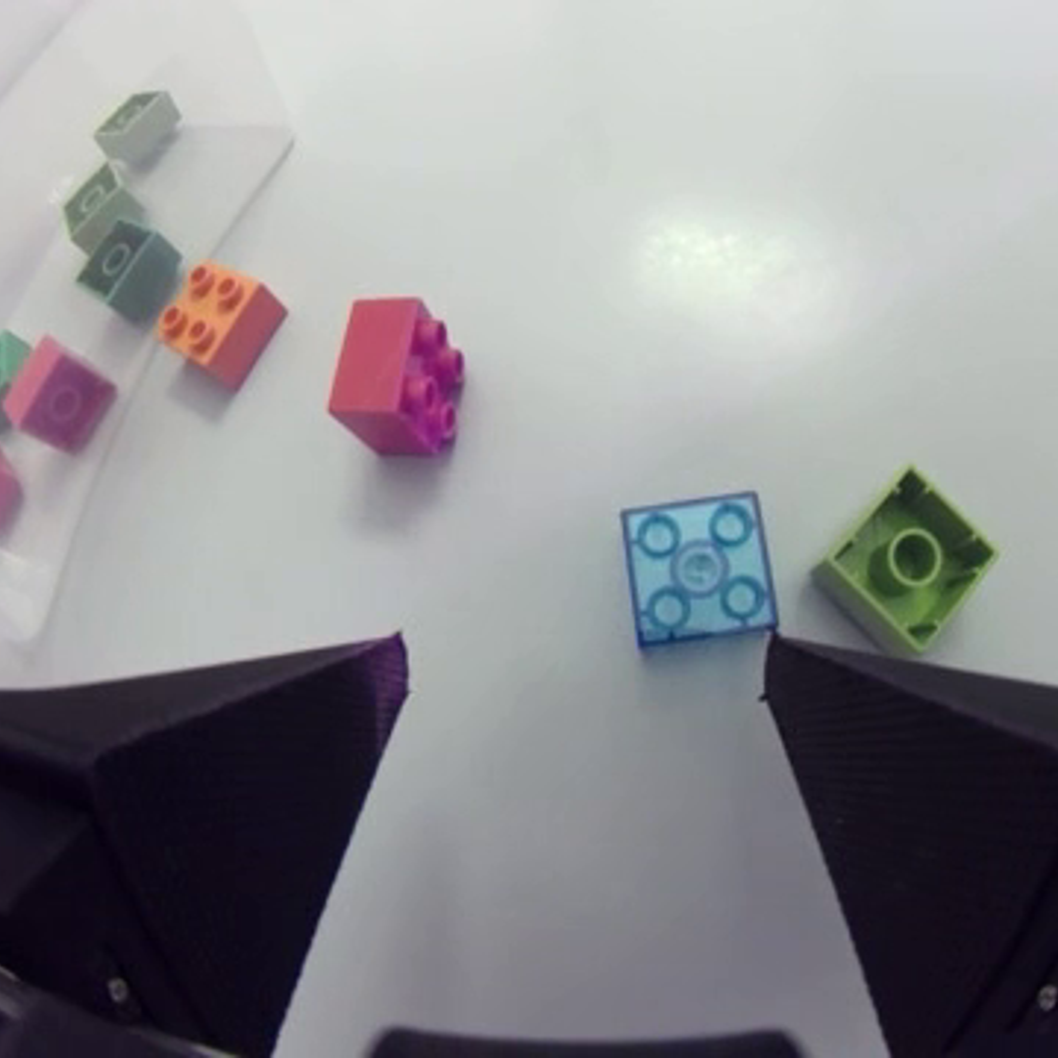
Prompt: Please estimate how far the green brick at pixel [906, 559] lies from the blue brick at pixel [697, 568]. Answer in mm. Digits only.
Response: 50

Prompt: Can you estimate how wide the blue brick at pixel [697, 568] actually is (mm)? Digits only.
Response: 31

